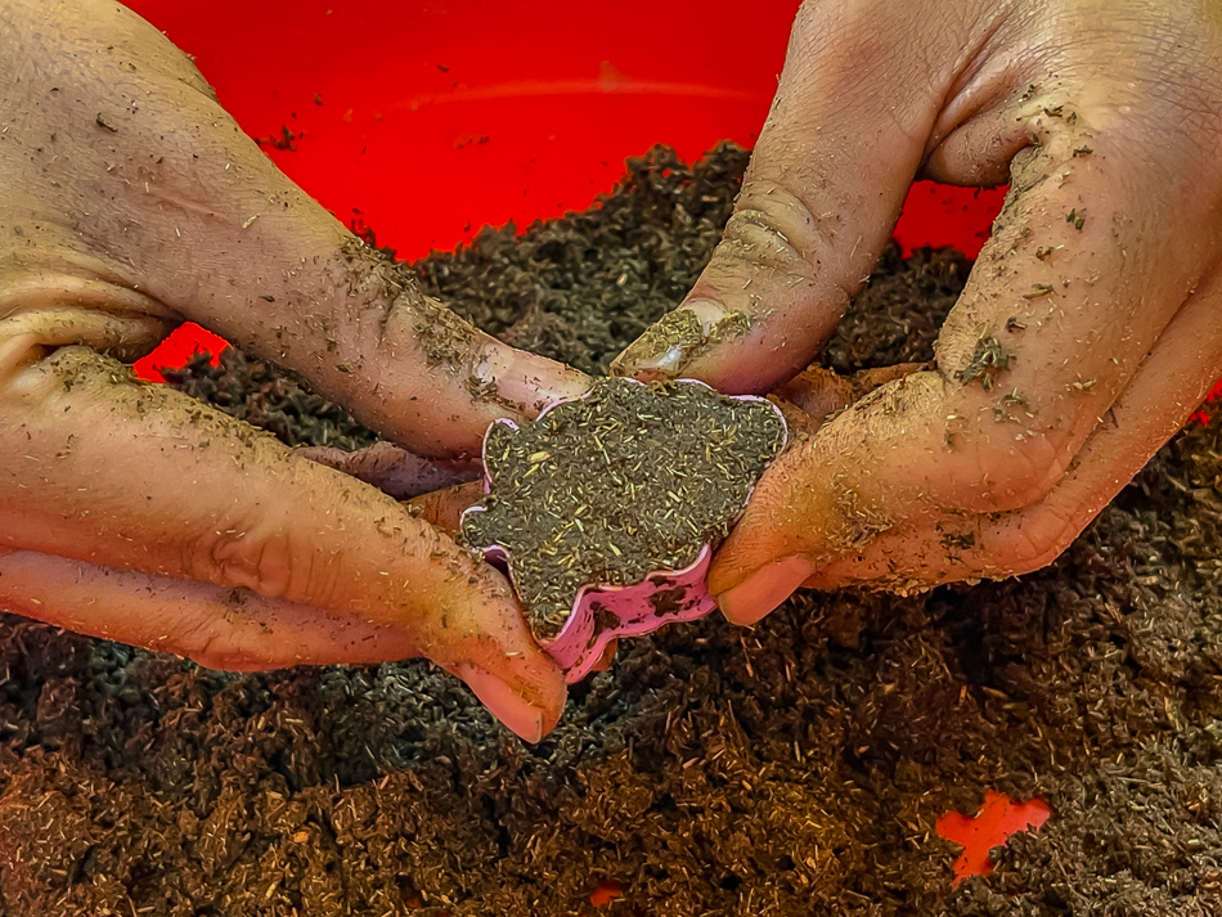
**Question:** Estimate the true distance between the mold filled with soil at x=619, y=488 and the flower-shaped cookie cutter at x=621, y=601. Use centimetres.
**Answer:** 1.6

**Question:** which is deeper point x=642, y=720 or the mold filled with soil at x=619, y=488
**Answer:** point x=642, y=720

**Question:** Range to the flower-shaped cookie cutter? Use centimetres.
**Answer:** 23.9

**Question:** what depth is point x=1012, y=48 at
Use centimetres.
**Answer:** 24.0

